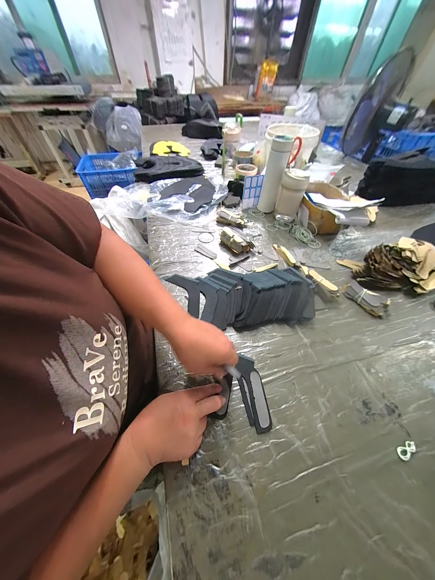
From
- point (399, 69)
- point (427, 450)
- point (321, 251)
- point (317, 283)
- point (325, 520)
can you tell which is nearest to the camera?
point (325, 520)

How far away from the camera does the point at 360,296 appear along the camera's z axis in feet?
1.454

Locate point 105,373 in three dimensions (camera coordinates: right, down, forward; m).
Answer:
(-0.135, 0.100, 0.220)

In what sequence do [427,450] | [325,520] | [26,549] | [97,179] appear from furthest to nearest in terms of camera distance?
[97,179]
[427,450]
[325,520]
[26,549]

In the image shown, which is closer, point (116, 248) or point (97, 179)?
point (116, 248)

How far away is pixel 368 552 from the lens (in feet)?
0.711

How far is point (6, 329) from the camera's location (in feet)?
0.483

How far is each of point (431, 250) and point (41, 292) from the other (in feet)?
2.656

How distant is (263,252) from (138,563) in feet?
2.472

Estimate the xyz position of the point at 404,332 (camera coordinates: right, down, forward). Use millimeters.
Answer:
(409, 94, 402)

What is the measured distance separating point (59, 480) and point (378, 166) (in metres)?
1.131

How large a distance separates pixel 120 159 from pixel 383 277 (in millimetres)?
1938

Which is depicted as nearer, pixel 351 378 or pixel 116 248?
pixel 116 248

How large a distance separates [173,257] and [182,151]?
94.9 cm

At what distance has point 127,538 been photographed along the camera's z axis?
1.244ft

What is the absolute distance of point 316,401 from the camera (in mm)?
317

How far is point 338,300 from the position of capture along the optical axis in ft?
1.495

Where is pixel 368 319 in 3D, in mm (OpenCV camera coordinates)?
(350, 68, 425)

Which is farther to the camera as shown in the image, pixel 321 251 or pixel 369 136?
pixel 369 136

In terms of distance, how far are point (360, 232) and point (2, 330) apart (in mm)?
873

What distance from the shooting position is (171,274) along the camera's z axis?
0.498 m

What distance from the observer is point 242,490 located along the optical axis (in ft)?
0.812

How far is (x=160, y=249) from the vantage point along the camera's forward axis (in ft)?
1.841
